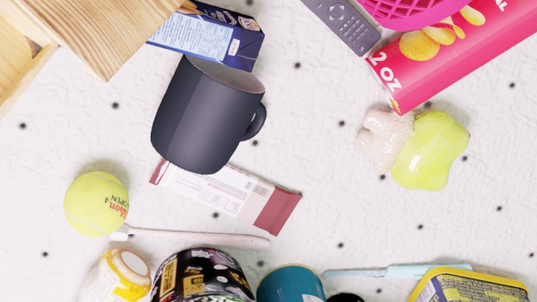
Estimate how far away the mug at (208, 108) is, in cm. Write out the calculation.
Edges: (232, 67), (185, 170)
Real size: about 10.9 cm
Size in pixels = sqrt((232 - 185)^2 + (170 - 67)^2) = 113 px
Focal length: about 760 px
Distance from the camera = focal length * real size / size in pixels = 760 * 10.9 / 113 = 73.3 cm
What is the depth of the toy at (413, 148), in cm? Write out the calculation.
Edges: (356, 140), (470, 140)
Real size: about 11.8 cm
Size in pixels = 470 - 356 = 114 px
Distance from the camera = focal length * real size / size in pixels = 760 * 11.8 / 114 = 78.7 cm
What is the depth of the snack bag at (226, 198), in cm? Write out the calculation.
Edges: (160, 160), (290, 216)
Real size: about 14.9 cm
Size in pixels = sqrt((290 - 160)^2 + (216 - 160)^2) = 142 px
Distance from the camera = focal length * real size / size in pixels = 760 * 14.9 / 142 = 79.7 cm
